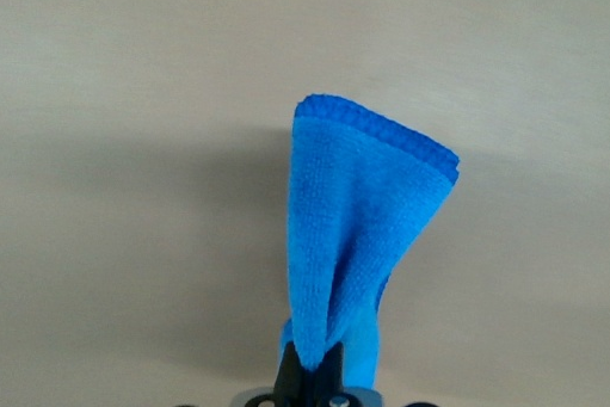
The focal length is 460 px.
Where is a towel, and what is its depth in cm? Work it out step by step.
Location: (369, 182)
Endpoints: (295, 345), (386, 118)
Size in the image = √((386 - 295)² + (345 - 118)²) = 245 px
True size ≈ 7.8 cm
Distance = focal length · true size / size in the image = 460 · 7.8 / 245 = 14.6 cm
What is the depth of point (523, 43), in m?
0.27
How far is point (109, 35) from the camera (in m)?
0.27
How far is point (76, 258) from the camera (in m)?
0.29
